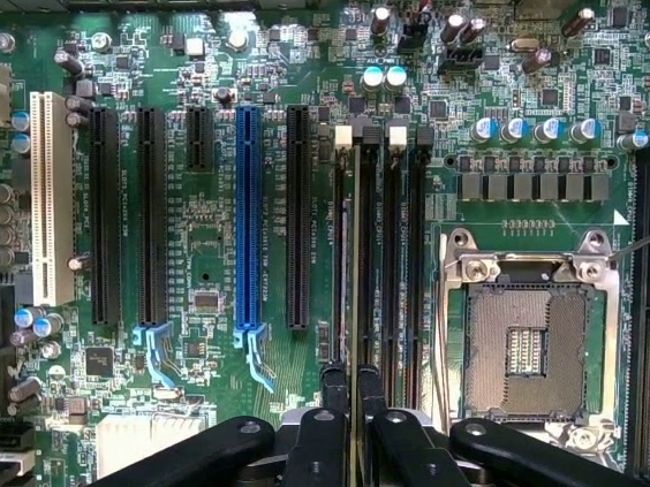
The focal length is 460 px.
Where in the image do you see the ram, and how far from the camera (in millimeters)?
(353, 252), 188 millimeters

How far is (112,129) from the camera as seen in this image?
184mm

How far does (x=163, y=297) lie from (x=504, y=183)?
14.8cm

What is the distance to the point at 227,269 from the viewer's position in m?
0.19

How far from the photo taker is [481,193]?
0.19m

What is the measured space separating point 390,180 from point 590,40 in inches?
3.95

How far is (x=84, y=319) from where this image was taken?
0.19 m

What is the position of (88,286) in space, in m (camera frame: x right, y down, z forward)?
(-0.102, 0.018, 0.191)

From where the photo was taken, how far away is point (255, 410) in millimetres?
194

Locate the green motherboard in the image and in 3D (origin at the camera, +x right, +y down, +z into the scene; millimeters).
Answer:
(212, 265), at (-48, 9, 191)

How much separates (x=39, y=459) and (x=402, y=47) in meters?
0.24

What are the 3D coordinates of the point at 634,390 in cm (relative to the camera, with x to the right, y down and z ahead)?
(13.0, 6.2, 19.2)

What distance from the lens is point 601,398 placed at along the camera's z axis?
7.60 inches

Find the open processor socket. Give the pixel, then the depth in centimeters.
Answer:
(535,349), 19.1 centimeters

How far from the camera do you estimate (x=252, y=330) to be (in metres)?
0.18

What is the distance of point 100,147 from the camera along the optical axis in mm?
182

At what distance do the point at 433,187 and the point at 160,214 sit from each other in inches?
4.50
